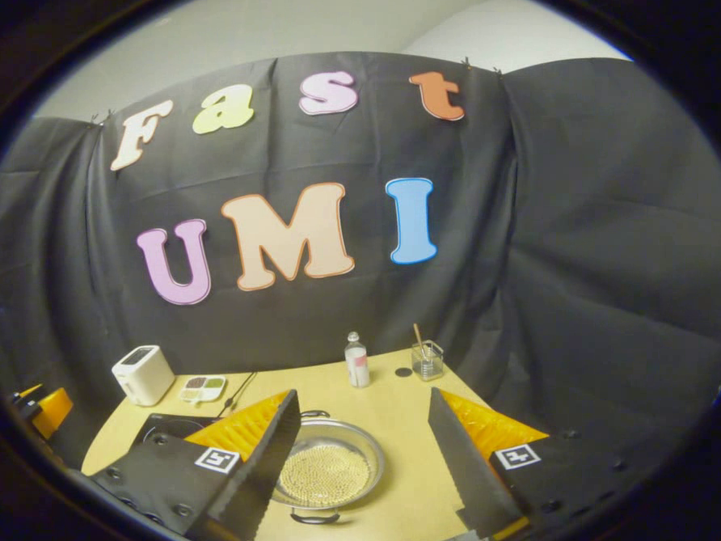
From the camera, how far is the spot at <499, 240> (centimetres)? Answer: 89.2
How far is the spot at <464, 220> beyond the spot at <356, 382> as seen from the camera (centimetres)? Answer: 17.5
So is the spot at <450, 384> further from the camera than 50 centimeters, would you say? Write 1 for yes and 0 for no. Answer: 1
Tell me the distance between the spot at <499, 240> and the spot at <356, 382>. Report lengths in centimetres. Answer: 77.4
